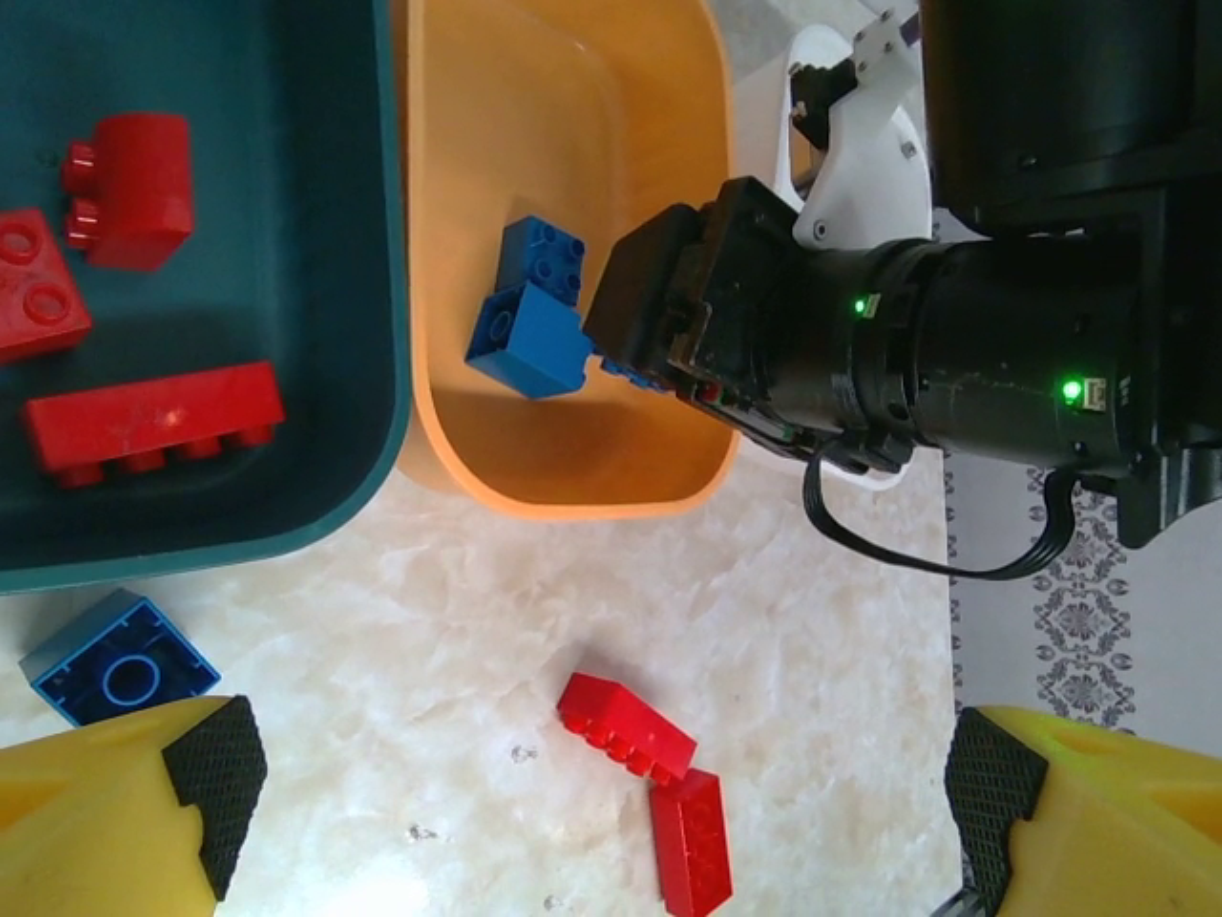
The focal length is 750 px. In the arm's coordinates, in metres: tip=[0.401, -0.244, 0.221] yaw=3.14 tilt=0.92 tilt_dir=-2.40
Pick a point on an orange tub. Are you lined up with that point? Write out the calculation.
Orange tub: pixel (554, 117)
Where the gripper would land if lowered straight down: (163, 624)
Offset right in the picture ~ 0.149 m
Offset up in the picture ~ 0.229 m
Picture right, in the arm's axes = (cos(yaw), sin(yaw)) = (cos(3.14), sin(3.14)) = (-1.000, 0.002)
Picture up, in the arm's axes = (-sin(yaw), cos(yaw)) = (-0.002, -1.000)
Move = offset right * picture right + offset up * picture up = 0.149 * (-1.000, 0.002) + 0.229 * (-0.002, -1.000) = (-0.149, -0.229) m
Target = tip + move = (0.401, -0.244) + (-0.149, -0.229) = (0.252, -0.473) m
Distance to move = sqrt((-0.149)**2 + (-0.229)**2) = 0.273 m
Lined up (within 0.02 m)? 0.273 >= 0.02, so no
